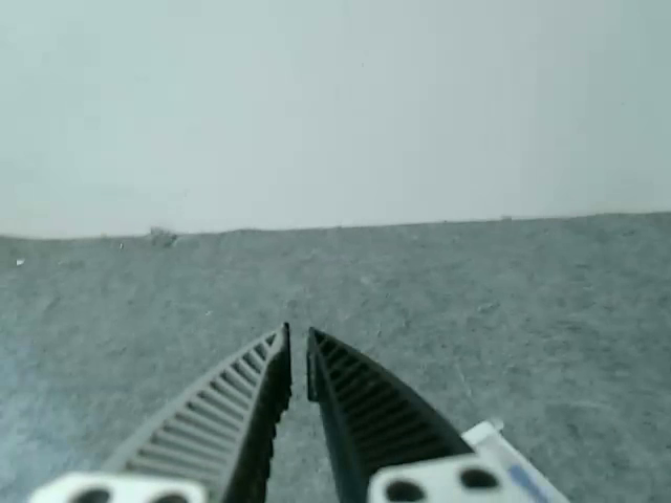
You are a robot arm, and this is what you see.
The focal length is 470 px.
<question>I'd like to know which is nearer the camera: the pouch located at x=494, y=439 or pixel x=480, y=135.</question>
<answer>I'd say the pouch located at x=494, y=439.</answer>
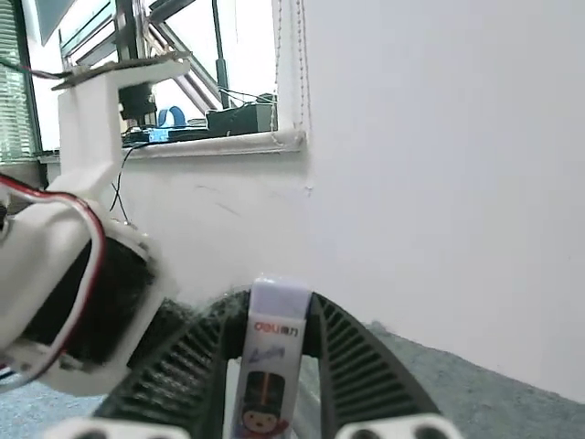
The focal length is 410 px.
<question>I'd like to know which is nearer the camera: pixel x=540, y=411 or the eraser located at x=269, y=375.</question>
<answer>I'd say the eraser located at x=269, y=375.</answer>
